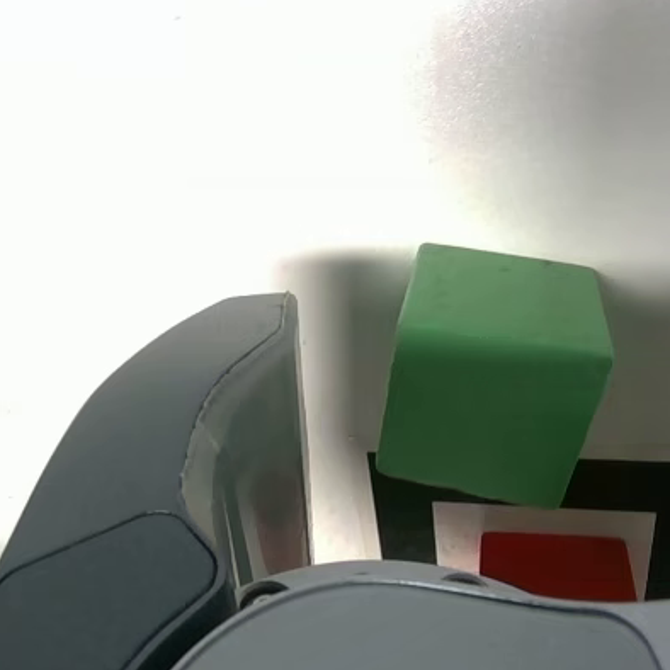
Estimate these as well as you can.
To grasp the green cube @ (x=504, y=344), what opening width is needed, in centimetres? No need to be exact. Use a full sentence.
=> The estimated width of the green cube @ (x=504, y=344) is 4 centimetres.
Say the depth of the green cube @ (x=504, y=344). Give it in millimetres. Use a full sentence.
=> From where the picture was taken, the green cube @ (x=504, y=344) is about 126 millimetres away.
